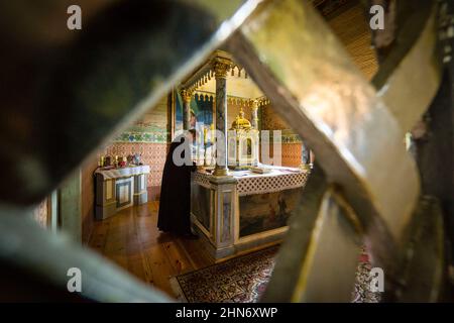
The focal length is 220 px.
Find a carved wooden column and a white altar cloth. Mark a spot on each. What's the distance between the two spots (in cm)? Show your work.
Carved wooden column: at (221, 114), depth ≈ 302.5 cm
White altar cloth: at (261, 180), depth ≈ 310.5 cm
Difference across the image ≈ 104.8 cm
Depth difference = 310.5 - 302.5 = 8.0 cm
Total distance = √(difference across the image² + depth difference²) = √(104.8² + 8.0²) = 105.1 cm
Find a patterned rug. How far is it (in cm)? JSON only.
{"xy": [250, 281], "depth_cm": 228.7}
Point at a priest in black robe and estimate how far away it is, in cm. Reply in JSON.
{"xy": [177, 188], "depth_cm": 339.4}
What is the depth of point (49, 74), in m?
0.684
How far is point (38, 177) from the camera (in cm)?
69.2
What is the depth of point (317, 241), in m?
0.771
